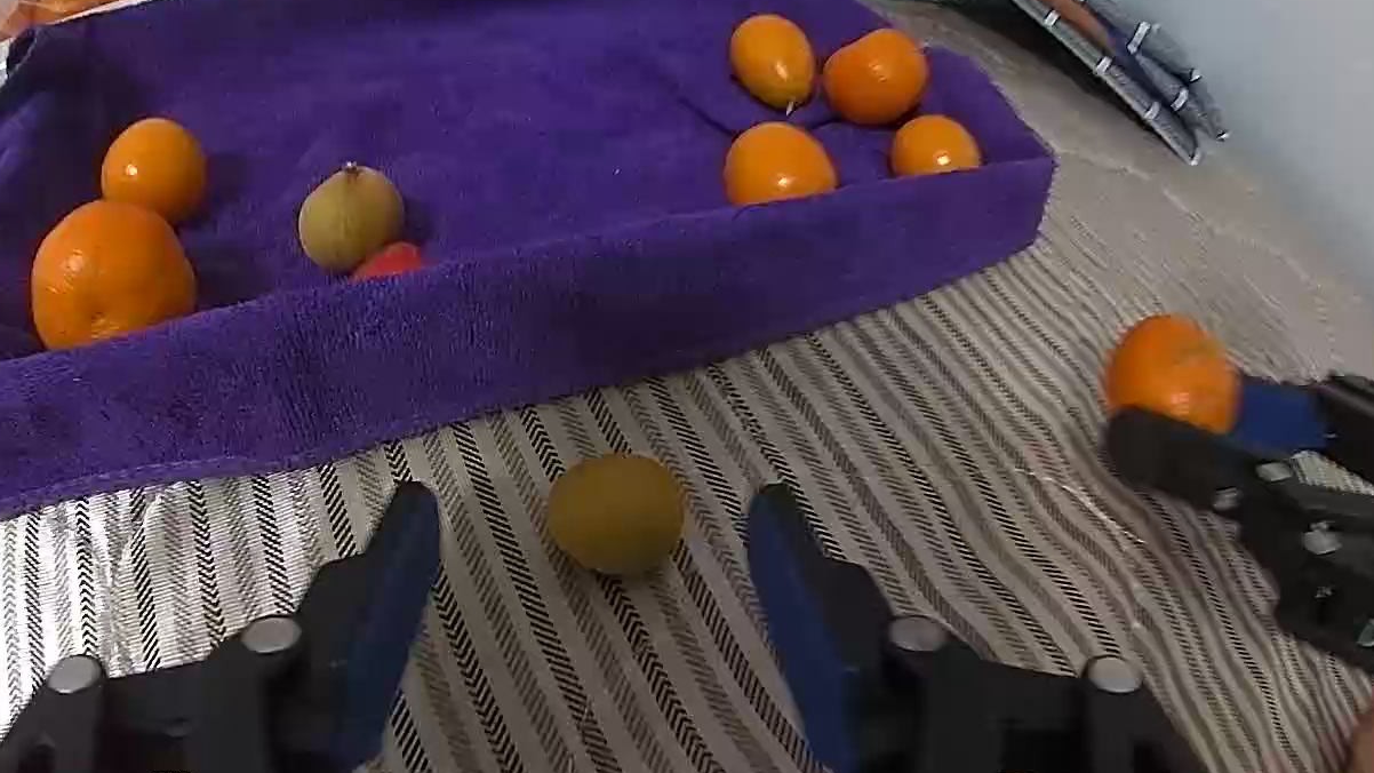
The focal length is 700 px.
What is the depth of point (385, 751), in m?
0.103
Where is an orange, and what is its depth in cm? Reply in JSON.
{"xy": [111, 271], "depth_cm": 12.6}
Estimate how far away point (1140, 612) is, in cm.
12.4
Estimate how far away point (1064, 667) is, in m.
0.115
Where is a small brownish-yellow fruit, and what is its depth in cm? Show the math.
Pixel: (352, 214)
Edges: (303, 251), (393, 185)
Size in pixels = √((393 - 303)² + (251 - 185)²) = 112 px
Actual size ≈ 2.8 cm
Depth = focal length · actual size / size in pixels = 700 · 2.8 / 112 = 17.5 cm
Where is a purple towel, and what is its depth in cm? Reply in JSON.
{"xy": [549, 105], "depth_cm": 23.6}
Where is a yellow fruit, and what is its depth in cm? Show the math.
Pixel: (613, 508)
Edges: (548, 515), (682, 515)
Size in pixels = 682 - 548 = 134 px
Actual size ≈ 2.5 cm
Depth = focal length · actual size / size in pixels = 700 · 2.5 / 134 = 13.1 cm
